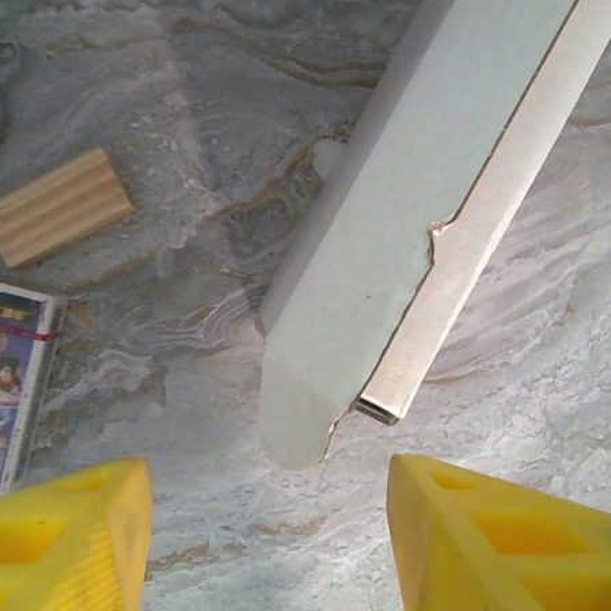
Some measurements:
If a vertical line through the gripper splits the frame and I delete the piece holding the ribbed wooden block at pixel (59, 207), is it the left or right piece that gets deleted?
left
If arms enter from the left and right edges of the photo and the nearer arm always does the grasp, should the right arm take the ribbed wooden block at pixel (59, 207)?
no
